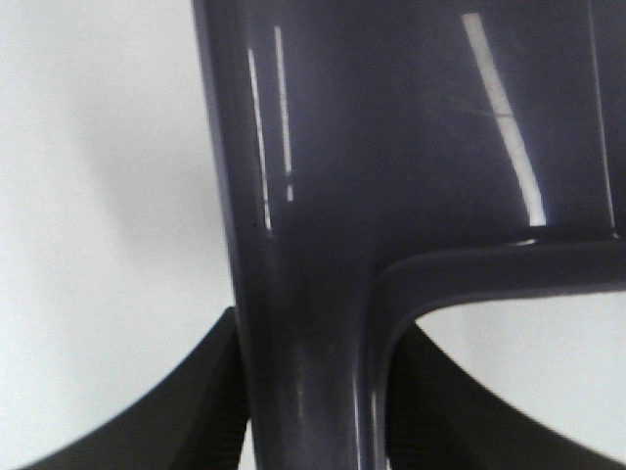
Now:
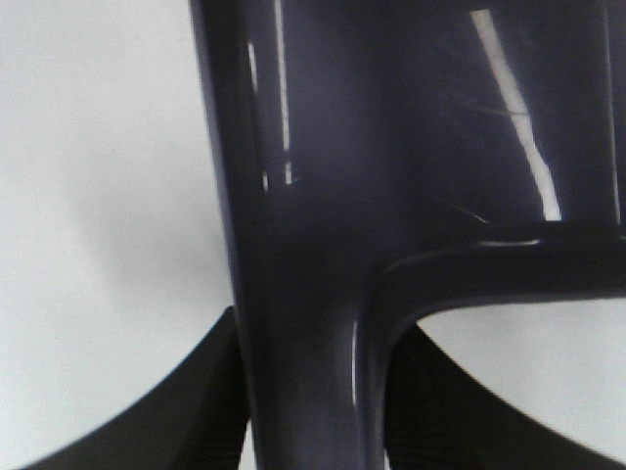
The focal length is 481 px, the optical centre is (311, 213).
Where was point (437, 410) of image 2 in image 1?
on the gripper
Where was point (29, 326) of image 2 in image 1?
[72, 304]
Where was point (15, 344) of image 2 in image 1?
[55, 319]
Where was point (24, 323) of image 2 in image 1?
[68, 301]
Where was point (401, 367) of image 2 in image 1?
on the gripper
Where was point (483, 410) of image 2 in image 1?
on the gripper
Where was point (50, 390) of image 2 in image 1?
[84, 361]
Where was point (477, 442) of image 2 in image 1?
on the gripper
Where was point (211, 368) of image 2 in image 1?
on the gripper
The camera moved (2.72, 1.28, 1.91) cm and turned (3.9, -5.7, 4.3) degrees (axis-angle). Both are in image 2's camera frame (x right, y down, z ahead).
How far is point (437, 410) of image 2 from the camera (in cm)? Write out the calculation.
In image 1: it moves with the camera, so can't triangulate
Depth by eye ≈ 7.5 cm
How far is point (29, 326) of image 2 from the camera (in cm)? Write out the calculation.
In image 1: (72, 304)
Lens distortion: small
Corrected for the turn = (72, 304) rotated by (-3.9, 5.7, -4.3) degrees = (134, 349)
Shift in x = 134 - 29 = 105 px
Pixels from centre = 134 - 311 = -177 px
Depth = (focal length * move right - pixels from centre * move ahead) / shift = (481 * 2.72 - (-177) * 1.91) / 105 = (1308.32 - (-338.07)) / 105 = 1646.39 / 105 = 15.7 cm
